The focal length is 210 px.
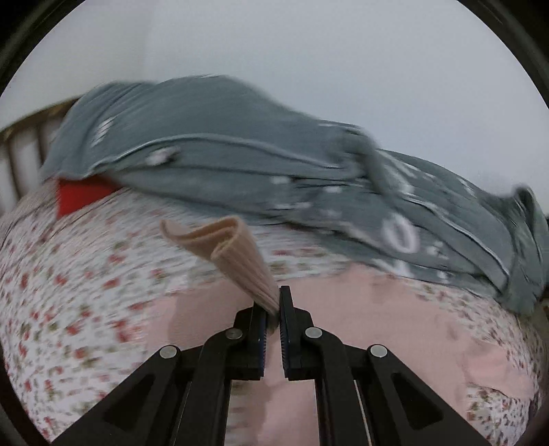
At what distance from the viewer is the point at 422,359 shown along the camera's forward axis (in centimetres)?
23.1

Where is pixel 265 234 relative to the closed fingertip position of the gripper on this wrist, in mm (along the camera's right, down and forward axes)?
(-11, -45, 329)

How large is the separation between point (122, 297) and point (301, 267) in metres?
0.319

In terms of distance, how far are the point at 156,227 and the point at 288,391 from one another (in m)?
0.406

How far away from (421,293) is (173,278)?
491 mm

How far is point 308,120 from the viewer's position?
458mm

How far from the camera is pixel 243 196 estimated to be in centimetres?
40.7

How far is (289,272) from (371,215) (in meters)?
0.192

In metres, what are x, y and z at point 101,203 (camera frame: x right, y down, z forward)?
(-0.493, -0.103, 0.464)

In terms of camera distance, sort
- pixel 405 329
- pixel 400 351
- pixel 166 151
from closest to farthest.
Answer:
pixel 400 351, pixel 405 329, pixel 166 151

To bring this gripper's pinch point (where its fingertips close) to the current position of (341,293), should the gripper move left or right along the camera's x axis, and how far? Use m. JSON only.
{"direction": "right", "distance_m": 0.125}

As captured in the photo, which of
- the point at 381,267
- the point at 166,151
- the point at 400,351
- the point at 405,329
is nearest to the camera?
the point at 400,351

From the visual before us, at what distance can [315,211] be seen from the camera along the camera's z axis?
0.398 m

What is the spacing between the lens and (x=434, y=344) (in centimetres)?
25.8

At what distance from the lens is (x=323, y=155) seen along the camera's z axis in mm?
421

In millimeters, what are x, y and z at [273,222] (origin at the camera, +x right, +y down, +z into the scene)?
(6, -37, 483)

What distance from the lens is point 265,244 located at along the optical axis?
434 mm

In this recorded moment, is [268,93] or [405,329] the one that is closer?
[405,329]

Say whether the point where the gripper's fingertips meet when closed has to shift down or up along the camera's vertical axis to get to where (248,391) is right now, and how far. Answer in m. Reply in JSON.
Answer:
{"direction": "down", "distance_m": 0.138}

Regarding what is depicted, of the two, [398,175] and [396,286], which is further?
[398,175]

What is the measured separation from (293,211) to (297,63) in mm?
529

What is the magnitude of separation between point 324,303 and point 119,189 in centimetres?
66.1

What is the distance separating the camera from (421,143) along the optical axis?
0.528 meters

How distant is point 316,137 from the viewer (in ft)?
1.409

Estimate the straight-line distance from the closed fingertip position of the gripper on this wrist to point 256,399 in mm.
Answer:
155

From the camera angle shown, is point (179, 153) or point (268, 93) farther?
point (268, 93)

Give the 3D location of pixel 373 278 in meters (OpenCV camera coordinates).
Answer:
(0.209, 0.082, 0.391)
